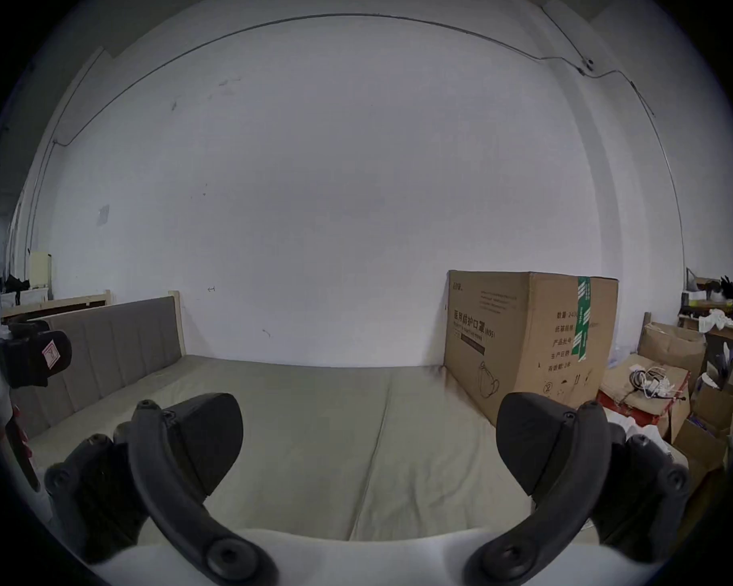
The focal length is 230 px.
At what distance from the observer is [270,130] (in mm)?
989

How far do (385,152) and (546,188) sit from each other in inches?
41.42

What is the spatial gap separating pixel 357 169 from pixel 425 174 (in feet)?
1.157

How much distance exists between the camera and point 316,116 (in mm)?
993

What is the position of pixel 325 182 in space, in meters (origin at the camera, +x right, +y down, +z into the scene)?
(-0.202, -0.549, 1.037)

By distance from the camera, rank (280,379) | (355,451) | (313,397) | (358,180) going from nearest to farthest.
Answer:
(355,451)
(313,397)
(280,379)
(358,180)

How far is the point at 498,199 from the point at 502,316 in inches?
31.45

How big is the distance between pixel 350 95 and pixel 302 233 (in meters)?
0.875

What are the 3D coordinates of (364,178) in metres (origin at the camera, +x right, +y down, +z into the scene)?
(-0.009, -0.569, 1.041)

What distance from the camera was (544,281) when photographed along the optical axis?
1.624ft

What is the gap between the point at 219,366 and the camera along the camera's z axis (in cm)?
97.8

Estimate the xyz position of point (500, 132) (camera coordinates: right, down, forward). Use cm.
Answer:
(82.3, -98.6, 101.2)

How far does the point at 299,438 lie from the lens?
549 millimetres

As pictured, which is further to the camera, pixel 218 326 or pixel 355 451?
pixel 218 326

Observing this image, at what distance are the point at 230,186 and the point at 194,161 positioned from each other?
15.13 inches

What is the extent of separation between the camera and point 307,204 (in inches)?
41.08

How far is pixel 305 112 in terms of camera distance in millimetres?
988

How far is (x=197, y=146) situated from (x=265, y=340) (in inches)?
50.22

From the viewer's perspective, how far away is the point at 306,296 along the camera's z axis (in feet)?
3.558

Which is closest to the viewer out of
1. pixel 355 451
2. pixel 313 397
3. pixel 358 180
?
pixel 355 451

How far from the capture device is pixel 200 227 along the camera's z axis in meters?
1.021

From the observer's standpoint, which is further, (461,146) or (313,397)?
(461,146)
